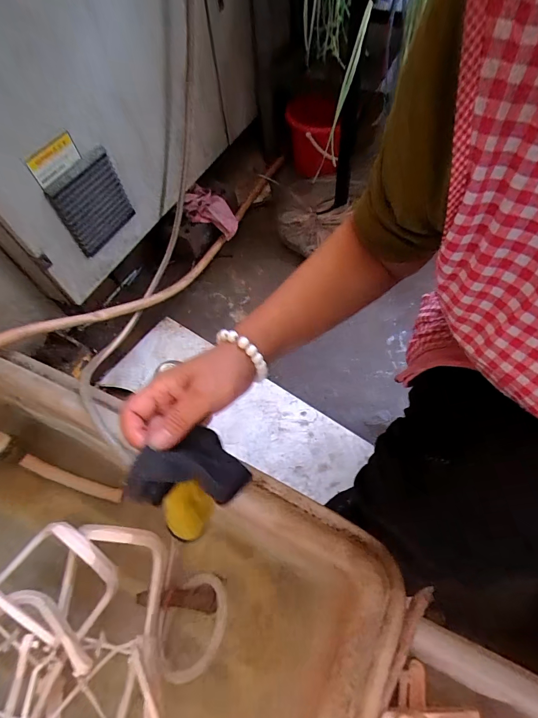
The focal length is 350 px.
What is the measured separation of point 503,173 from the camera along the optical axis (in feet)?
0.570

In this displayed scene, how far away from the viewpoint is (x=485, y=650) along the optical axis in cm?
42.2

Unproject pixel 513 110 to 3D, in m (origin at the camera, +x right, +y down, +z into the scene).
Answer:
(0.108, -0.109, 0.155)

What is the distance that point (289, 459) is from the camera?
0.739 m

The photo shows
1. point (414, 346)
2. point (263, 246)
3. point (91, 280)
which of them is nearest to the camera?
point (414, 346)

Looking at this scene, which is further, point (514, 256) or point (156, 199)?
point (156, 199)

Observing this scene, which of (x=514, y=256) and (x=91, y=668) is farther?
(x=91, y=668)

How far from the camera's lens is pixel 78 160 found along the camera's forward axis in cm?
68.8

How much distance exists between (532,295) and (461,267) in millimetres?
42

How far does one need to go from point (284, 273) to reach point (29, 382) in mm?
730

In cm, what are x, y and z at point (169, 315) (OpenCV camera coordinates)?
(-27.7, -12.2, 97.4)

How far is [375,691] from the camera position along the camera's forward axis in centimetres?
38.0

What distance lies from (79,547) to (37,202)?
0.607m

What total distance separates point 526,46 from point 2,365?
75.2 centimetres

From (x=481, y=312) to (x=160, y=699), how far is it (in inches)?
24.41

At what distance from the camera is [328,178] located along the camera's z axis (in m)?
1.146

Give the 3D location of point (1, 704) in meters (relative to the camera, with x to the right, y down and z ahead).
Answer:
(-0.401, 0.517, 0.526)

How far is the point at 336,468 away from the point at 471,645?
1.103 ft

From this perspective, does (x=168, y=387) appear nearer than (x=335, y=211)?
Yes

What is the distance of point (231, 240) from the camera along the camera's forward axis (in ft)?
3.624

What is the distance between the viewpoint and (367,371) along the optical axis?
2.774 ft

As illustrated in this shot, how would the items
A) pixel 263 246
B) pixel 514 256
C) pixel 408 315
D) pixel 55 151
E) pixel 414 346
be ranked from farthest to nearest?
pixel 263 246
pixel 408 315
pixel 55 151
pixel 414 346
pixel 514 256

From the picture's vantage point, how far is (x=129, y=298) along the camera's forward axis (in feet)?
3.606
